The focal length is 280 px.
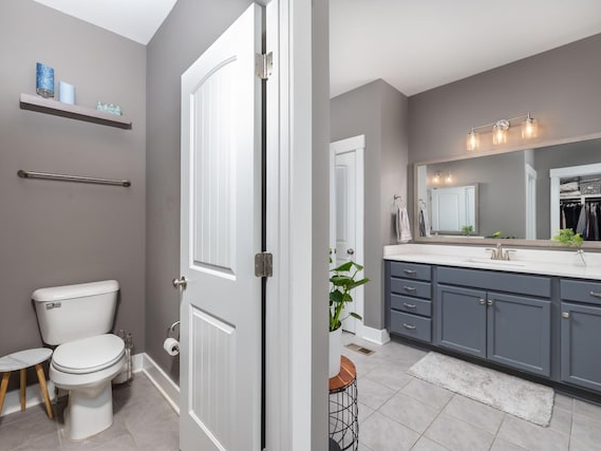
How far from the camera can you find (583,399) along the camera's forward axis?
187 cm

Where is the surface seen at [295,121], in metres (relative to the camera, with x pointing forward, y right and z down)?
(0.92, -0.02, -0.34)

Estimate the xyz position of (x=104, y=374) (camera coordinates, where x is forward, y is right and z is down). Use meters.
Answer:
(1.50, -1.05, 0.79)

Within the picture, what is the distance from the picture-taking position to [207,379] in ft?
4.17

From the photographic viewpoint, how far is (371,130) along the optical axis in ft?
9.62

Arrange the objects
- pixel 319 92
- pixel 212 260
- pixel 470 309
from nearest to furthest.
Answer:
1. pixel 319 92
2. pixel 212 260
3. pixel 470 309

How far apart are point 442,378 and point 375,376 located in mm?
510

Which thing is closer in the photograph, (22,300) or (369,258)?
(22,300)

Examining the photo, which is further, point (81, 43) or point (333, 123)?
point (333, 123)

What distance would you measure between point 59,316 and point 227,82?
70.0 inches

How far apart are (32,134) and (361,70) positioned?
2.68 metres

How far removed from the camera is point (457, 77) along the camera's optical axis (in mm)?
2820

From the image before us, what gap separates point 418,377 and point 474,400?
0.40m

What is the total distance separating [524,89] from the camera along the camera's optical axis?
248 cm

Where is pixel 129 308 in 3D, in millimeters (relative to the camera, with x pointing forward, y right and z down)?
(2206, -1338, 654)

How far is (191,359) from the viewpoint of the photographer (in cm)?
139

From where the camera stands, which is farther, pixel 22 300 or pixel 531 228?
pixel 531 228

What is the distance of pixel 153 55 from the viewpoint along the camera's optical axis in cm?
217

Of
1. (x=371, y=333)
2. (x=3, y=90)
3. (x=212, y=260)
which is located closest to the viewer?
(x=212, y=260)

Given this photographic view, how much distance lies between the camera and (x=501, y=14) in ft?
6.35

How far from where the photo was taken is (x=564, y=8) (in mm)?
1885

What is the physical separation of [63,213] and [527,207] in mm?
3776

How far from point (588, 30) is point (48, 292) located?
429cm
